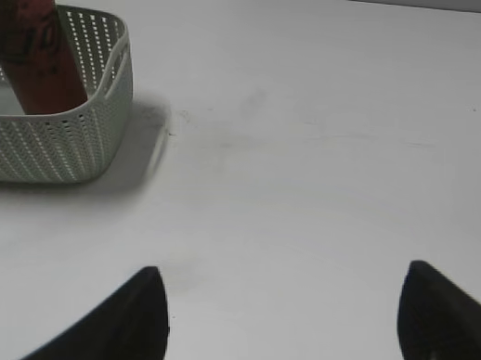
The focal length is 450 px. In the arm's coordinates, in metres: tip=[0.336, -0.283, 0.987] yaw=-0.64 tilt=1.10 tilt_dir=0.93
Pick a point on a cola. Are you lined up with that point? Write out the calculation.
Cola: pixel (43, 56)
Where the gripper would land if it went straight down: below the image
Offset right in the image: about -0.172 m
Offset up in the image: about 0.242 m
Image right, in the arm's axes = (cos(yaw), sin(yaw)) = (cos(-0.64), sin(-0.64)) = (0.802, -0.597)
Image up, in the arm's axes = (-sin(yaw), cos(yaw)) = (0.597, 0.802)
Move = offset right * image right + offset up * image up = -0.172 * (0.802, -0.597) + 0.242 * (0.597, 0.802) = (0.007, 0.297) m
Target = tip + move = (0.336, -0.283) + (0.007, 0.297) = (0.343, 0.014) m
Distance to move = sqrt(0.007^2 + 0.297^2) = 0.297 m
Lined up (within 0.02 m)? 0.297 >= 0.02, so no
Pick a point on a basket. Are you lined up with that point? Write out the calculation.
Basket: pixel (75, 139)
Where the gripper would land if it went straight down: below the image
Offset right in the image: about -0.148 m
Offset up in the image: about 0.193 m
Image right, in the arm's axes = (cos(yaw), sin(yaw)) = (cos(-0.64), sin(-0.64)) = (0.802, -0.597)
Image up, in the arm's axes = (-sin(yaw), cos(yaw)) = (0.597, 0.802)
Move = offset right * image right + offset up * image up = -0.148 * (0.802, -0.597) + 0.193 * (0.597, 0.802) = (-0.003, 0.243) m
Target = tip + move = (0.336, -0.283) + (-0.003, 0.243) = (0.333, -0.040) m
Distance to move = sqrt((-0.003)^2 + 0.243^2) = 0.243 m
Lined up (within 0.02 m)? 0.243 >= 0.02, so no
